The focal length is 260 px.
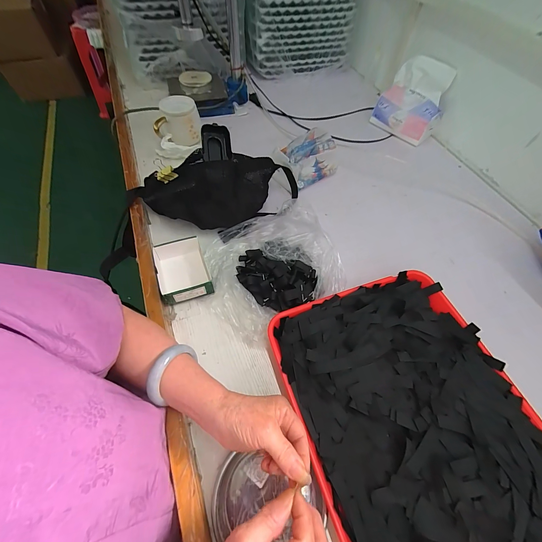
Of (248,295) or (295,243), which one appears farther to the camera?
(295,243)

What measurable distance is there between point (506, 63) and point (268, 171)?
1.742 ft

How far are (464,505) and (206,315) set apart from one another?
15.88 inches

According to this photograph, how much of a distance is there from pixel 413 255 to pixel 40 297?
567 millimetres

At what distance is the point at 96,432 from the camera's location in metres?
0.207

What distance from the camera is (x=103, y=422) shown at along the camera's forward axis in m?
0.217

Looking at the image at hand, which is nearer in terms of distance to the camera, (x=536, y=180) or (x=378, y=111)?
(x=536, y=180)

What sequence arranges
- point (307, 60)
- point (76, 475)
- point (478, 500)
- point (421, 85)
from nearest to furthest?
point (76, 475), point (478, 500), point (421, 85), point (307, 60)

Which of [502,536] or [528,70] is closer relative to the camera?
[502,536]

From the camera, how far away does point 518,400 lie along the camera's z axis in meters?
0.349

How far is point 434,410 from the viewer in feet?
1.100

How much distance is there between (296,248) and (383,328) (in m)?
0.193

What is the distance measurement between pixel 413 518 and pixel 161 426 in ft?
1.001

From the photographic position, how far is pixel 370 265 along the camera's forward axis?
1.633 ft

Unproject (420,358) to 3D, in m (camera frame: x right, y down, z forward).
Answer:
(0.218, 0.127, 0.373)

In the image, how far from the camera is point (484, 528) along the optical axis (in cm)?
28.8

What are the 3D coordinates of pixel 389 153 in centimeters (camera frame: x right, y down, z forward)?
(29.1, -28.8, 62.7)

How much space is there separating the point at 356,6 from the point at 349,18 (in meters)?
0.030

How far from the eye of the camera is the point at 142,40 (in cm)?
69.3

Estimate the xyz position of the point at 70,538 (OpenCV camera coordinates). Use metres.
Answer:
(-0.140, 0.186, 0.179)

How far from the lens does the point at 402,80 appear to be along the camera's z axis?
653 mm

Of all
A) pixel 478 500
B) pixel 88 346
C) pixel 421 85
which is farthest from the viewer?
pixel 421 85

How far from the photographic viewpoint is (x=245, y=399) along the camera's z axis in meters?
0.281
